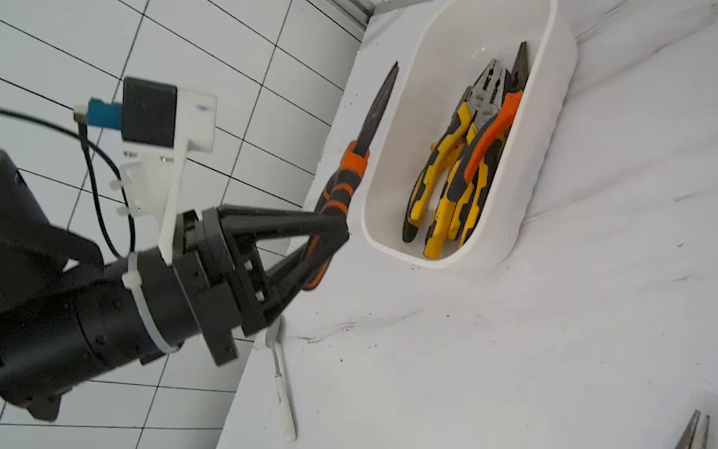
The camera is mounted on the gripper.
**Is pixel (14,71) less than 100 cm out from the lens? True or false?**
true

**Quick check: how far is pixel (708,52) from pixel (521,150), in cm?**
14.3

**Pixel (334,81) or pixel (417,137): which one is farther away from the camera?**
pixel (334,81)

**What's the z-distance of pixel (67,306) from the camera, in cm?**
24.2

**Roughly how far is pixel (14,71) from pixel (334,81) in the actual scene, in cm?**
41.5

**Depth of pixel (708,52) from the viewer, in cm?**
31.4

